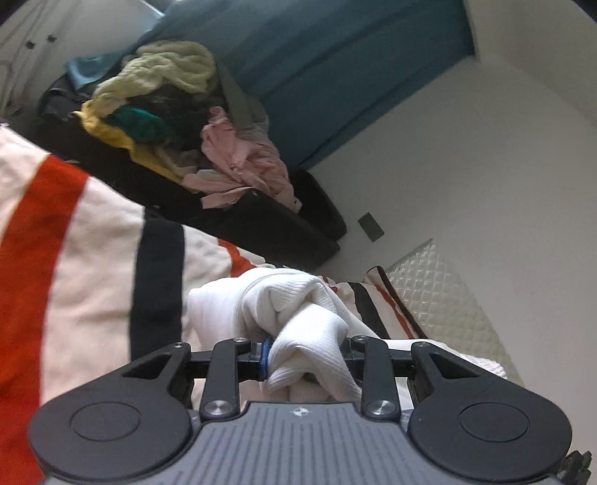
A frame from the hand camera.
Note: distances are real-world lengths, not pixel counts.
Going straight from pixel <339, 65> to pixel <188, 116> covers 97.3 cm.
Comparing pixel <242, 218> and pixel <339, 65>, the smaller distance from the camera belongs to pixel <242, 218>.
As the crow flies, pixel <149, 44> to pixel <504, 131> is 186.7 cm.
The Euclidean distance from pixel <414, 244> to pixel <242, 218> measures 84.3 cm.
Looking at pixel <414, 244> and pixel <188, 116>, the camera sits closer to pixel <188, 116>.
